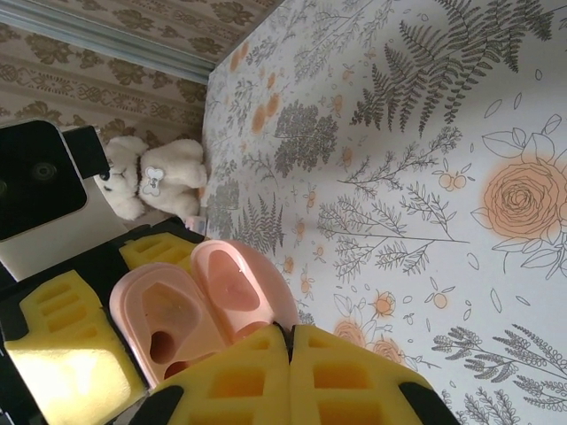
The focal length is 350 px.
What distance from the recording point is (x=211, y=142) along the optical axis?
665 millimetres

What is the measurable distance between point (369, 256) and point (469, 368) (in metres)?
0.103

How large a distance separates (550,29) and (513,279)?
0.440 feet

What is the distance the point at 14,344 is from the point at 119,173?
0.564 meters

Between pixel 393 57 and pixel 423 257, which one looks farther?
pixel 393 57

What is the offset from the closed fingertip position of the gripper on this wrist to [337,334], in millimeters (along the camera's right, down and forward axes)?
(43, 70, 206)

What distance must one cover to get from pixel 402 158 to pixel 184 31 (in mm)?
571

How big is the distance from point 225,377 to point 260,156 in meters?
0.414

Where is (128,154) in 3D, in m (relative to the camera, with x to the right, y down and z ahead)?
(-0.291, -0.107, 0.638)

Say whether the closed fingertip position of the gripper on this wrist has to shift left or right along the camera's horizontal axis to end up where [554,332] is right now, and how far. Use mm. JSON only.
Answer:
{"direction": "right", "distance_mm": 129}

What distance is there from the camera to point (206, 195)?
651 mm

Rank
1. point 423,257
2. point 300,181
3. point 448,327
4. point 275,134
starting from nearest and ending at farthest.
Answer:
point 448,327 → point 423,257 → point 300,181 → point 275,134

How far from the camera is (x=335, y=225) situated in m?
0.318

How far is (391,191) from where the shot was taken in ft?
0.869

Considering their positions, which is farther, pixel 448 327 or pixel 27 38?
pixel 27 38

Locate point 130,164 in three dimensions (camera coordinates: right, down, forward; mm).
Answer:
(-282, -87, 626)

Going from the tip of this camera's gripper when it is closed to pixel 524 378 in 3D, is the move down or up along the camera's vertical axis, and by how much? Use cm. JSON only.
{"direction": "down", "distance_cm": 4.9}

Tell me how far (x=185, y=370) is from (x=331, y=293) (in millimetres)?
254

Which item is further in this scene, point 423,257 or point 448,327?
point 423,257

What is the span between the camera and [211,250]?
91 mm

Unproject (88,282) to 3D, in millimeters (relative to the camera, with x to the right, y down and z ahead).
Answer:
(-76, 27, 132)

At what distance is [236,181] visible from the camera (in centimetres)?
53.2

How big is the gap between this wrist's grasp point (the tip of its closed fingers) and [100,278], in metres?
0.086

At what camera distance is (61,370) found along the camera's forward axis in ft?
0.292

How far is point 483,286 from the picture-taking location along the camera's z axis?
0.197 m

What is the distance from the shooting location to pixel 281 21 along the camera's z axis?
46.0 cm

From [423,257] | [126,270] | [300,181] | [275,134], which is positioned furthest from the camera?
[275,134]
